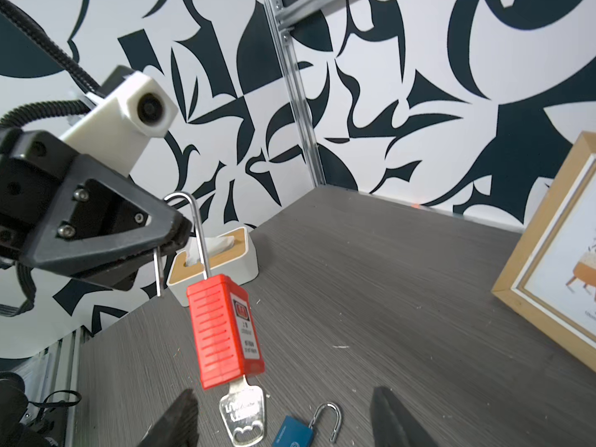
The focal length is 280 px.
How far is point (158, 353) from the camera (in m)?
0.503
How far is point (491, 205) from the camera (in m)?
0.512
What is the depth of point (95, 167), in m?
0.167
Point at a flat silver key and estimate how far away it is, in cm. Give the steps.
Pixel: (244, 415)
Opposite edges: (223, 421), (265, 405)
Size in pixels = √((265 − 223)² + (421 − 405)²) = 45 px
True size ≈ 1.9 cm
Distance from the camera = focal length × true size ÷ size in pixels = 280 × 1.9 ÷ 45 = 11.8 cm
